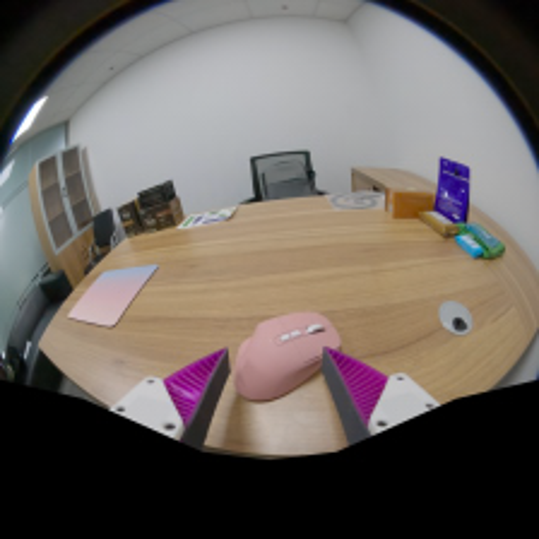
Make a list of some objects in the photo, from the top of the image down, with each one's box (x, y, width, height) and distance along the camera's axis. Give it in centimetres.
black mesh office chair: [243, 152, 84, 53], 124.8 cm
brown cardboard box: [385, 190, 51, 29], 46.6 cm
brown cardboard box: [140, 197, 43, 34], 68.5 cm
brown cardboard box: [118, 200, 24, 26], 68.8 cm
black mesh office chair: [84, 209, 34, 65], 171.9 cm
brown cardboard box: [123, 221, 21, 17], 72.9 cm
pink mouse pad: [67, 265, 89, 62], 37.1 cm
pink computer mouse: [233, 313, 109, 86], 18.7 cm

